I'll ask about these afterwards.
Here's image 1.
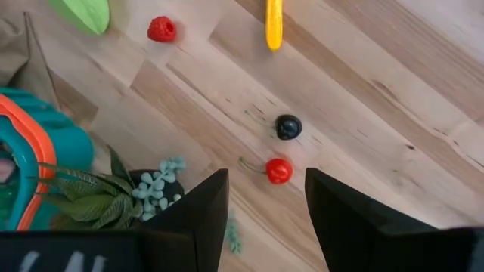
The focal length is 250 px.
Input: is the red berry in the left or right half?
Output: Left.
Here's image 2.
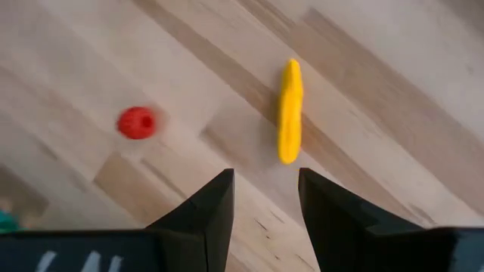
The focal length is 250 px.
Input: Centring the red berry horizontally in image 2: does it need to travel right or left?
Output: Right.
